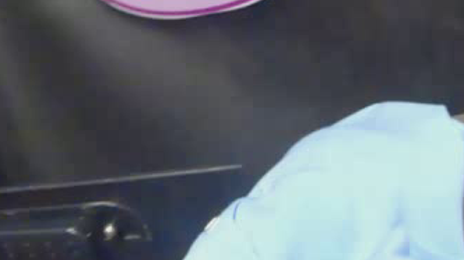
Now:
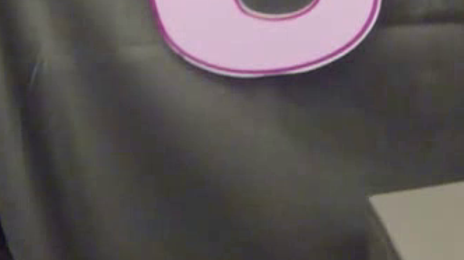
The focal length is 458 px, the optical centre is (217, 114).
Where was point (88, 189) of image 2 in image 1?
[29, 154]
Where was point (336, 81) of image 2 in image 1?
[279, 18]
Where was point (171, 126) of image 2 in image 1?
[104, 79]
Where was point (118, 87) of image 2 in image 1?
[44, 43]
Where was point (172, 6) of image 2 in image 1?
out of view
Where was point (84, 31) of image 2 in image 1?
out of view
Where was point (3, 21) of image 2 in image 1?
out of view
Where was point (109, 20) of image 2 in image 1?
out of view
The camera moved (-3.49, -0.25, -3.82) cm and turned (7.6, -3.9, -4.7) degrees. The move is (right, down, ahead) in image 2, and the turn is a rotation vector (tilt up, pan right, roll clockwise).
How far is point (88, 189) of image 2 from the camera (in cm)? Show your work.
In image 1: (29, 154)
Lens distortion: too large to triangulate
Depth by eye ≈ 56.4 cm
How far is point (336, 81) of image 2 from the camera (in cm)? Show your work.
In image 1: (279, 18)
Lens distortion: too large to triangulate
Depth by eye ≈ 50.2 cm
